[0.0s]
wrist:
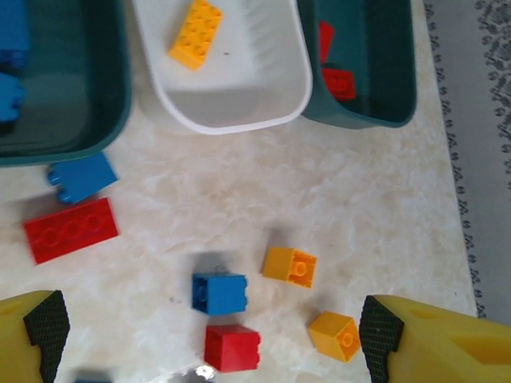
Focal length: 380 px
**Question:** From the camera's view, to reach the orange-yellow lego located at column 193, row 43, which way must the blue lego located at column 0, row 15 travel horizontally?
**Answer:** right

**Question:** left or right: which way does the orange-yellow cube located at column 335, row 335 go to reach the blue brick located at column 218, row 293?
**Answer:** left

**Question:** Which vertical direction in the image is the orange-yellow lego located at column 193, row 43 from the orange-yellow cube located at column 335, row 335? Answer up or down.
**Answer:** up

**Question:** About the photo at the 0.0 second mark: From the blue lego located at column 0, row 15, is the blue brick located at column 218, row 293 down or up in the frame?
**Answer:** down

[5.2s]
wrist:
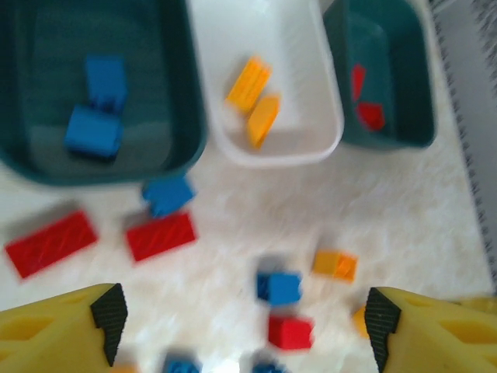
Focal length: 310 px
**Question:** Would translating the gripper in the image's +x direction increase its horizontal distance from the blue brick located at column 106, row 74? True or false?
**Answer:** true

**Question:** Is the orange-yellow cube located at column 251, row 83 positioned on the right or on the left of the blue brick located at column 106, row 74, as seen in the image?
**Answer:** right

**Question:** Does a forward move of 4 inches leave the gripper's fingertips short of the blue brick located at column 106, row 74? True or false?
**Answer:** true

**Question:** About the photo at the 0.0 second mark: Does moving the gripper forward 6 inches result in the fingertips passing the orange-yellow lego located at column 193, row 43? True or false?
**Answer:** false

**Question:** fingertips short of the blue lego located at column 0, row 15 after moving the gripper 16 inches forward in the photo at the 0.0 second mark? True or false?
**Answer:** false

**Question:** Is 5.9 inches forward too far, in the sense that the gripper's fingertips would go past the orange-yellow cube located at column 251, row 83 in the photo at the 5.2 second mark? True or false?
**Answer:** false

